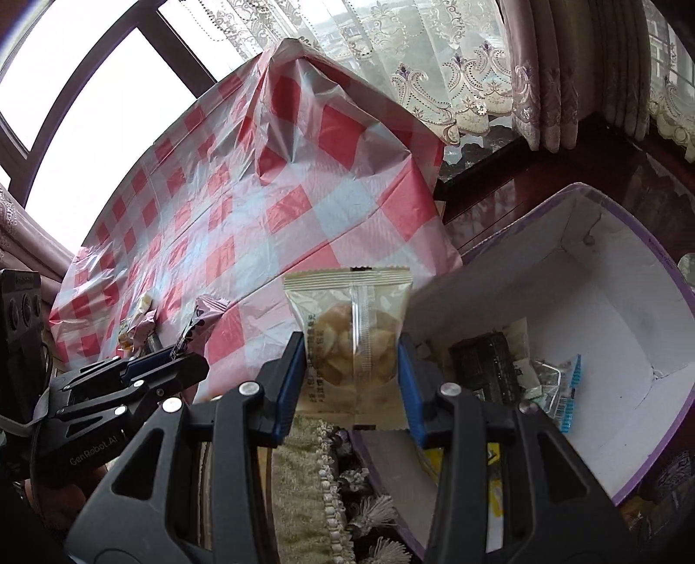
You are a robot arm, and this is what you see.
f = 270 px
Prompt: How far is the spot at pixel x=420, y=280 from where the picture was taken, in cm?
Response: 18.8 centimeters

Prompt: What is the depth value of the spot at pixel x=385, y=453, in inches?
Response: 7.3 inches

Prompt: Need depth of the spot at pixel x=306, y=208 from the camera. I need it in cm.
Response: 28.4 centimeters

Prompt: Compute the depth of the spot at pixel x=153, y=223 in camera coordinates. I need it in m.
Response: 0.500 meters

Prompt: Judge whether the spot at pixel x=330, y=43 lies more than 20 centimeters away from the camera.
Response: Yes

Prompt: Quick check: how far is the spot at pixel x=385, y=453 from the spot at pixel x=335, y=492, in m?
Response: 0.078 meters

